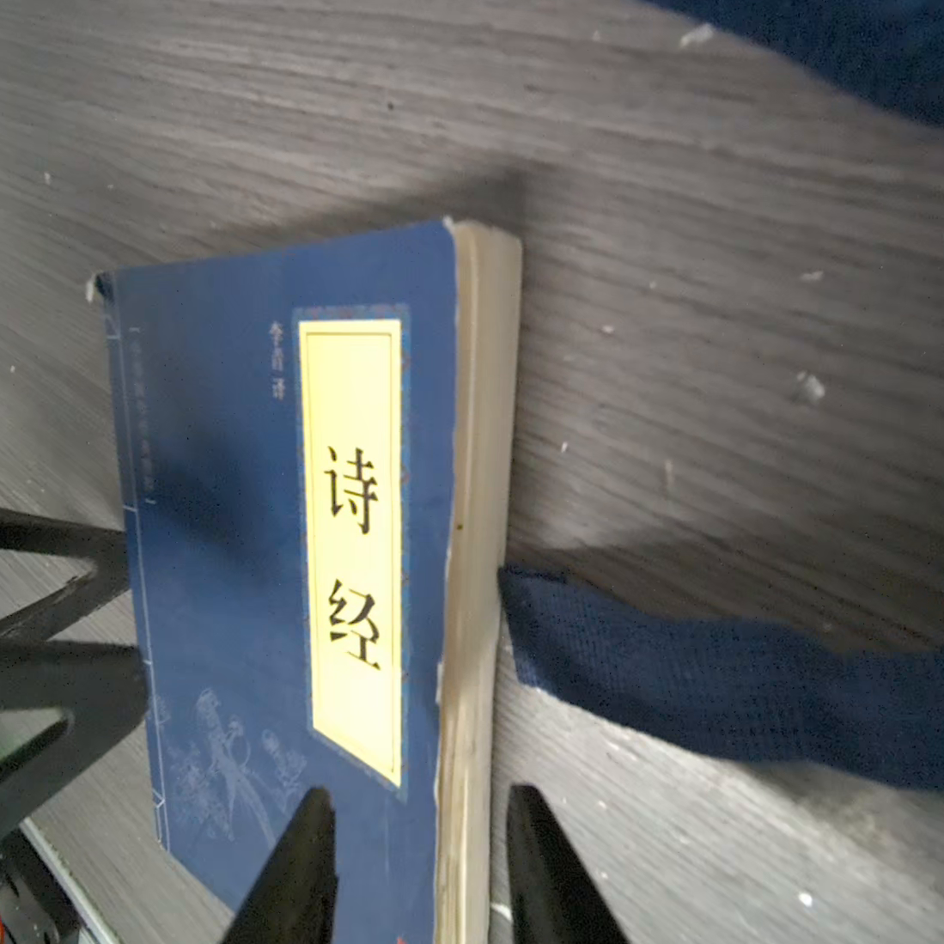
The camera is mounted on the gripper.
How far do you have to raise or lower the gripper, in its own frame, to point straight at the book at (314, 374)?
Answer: up by 5.4cm
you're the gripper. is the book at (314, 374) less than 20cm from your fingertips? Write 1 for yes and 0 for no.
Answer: 1
